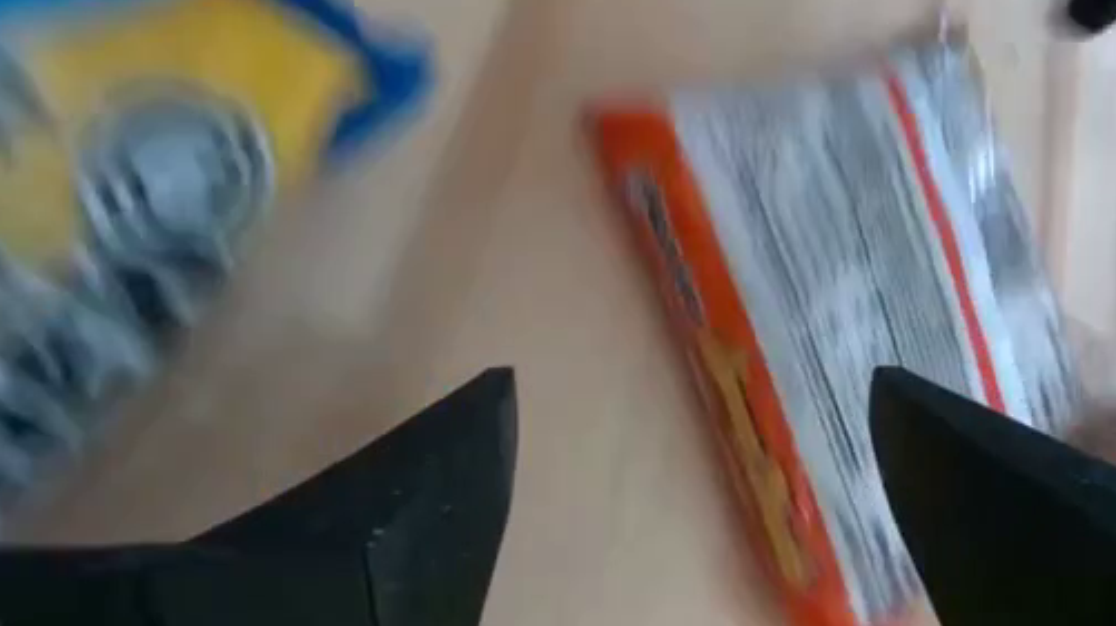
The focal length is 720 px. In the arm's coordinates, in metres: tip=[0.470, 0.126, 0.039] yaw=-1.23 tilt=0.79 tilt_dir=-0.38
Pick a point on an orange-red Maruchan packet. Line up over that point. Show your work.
Orange-red Maruchan packet: at (745, 174)
Where the gripper would land: (558, 397)
Gap right in the picture ≈ 0.041 m
Gap up in the picture ≈ 0.051 m
Picture right, in the arm's axes = (cos(yaw), sin(yaw)) = (cos(-1.23), sin(-1.23)) = (0.334, -0.942)
Picture up, in the arm's axes = (-sin(yaw), cos(yaw)) = (0.942, 0.334)
Move = gap right × picture right + gap up × picture up = 0.041 × (0.334, -0.942) + 0.051 × (0.942, 0.334) = (0.062, -0.022) m
Target = tip + move = (0.470, 0.126) + (0.062, -0.022) = (0.532, 0.104) m
Length of the move = √(0.062² + (-0.022)²) = 0.066 m
Already lined up (within 0.02 m)? 0.066 ≥ 0.02, so no
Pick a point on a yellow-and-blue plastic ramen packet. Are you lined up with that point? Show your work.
Yellow-and-blue plastic ramen packet: at (157, 74)
Where the gripper would land: (558, 397)
Gap right in the picture ≈ -0.073 m
Gap up in the picture ≈ 0.036 m
Picture right, in the arm's axes = (cos(yaw), sin(yaw)) = (cos(-1.23), sin(-1.23)) = (0.334, -0.942)
Picture up, in the arm's axes = (-sin(yaw), cos(yaw)) = (0.942, 0.334)
Move = gap right × picture right + gap up × picture up = -0.073 × (0.334, -0.942) + 0.036 × (0.942, 0.334) = (0.010, 0.081) m
Target = tip + move = (0.470, 0.126) + (0.010, 0.081) = (0.480, 0.207) m
Length of the move = √(0.010² + 0.081²) = 0.082 m
Lined up (within 0.02 m)? 0.082 ≥ 0.02, so no
